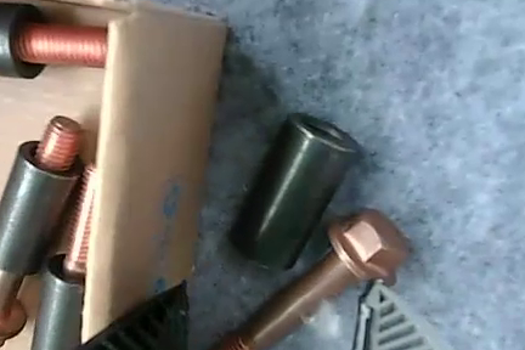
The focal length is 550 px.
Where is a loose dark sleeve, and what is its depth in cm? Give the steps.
Position in the image: (292, 187)
Edge pixels: (249, 259), (330, 123)
Span in the image = sqrt((330 - 249)^2 + (259 - 123)^2) = 158 px
Actual span: about 3.7 cm
Depth = focal length * actual span / span in the image = 550 * 3.7 / 158 = 12.9 cm
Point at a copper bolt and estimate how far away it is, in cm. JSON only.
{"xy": [288, 309], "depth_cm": 13.8}
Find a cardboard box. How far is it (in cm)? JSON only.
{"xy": [148, 169], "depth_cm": 10.2}
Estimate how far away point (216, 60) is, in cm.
12.7
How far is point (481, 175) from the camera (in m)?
0.123
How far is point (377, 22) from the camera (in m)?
0.120
